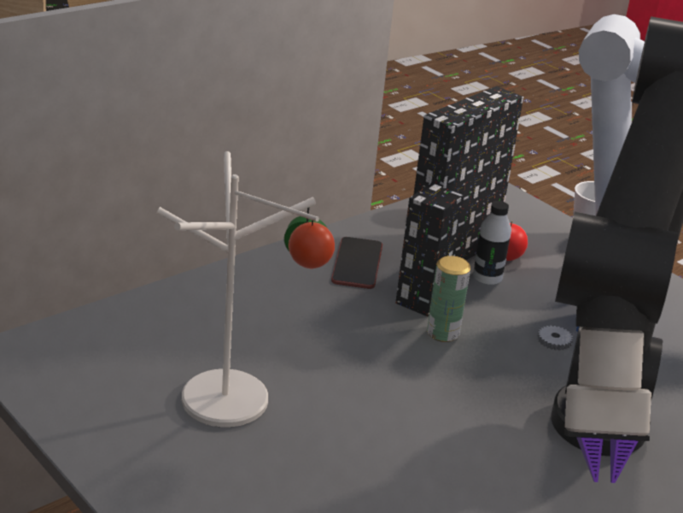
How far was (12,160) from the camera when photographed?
81.93 inches

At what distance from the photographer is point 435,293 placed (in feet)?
6.03

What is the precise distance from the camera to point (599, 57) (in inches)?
73.37

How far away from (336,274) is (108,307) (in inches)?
15.40

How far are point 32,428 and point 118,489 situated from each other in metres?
0.17

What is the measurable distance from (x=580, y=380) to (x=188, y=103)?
3.946ft

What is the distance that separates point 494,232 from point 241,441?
0.62 metres

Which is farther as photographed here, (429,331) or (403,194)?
(403,194)

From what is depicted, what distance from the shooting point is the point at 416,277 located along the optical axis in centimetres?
191.2

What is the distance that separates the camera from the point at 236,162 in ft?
7.99

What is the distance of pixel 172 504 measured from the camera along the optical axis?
150.4 cm

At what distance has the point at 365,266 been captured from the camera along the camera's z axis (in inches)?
80.24

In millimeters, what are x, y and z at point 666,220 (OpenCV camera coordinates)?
(369, -41, 1326)

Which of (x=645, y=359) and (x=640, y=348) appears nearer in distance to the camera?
(x=640, y=348)

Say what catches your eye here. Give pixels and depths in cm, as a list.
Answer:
- can [448,298]: 182.7 cm
- gear [555,338]: 189.2 cm

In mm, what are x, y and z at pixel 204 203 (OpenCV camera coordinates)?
(-285, -111, 2427)

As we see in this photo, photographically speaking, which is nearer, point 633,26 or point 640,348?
point 640,348

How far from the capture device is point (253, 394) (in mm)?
1692
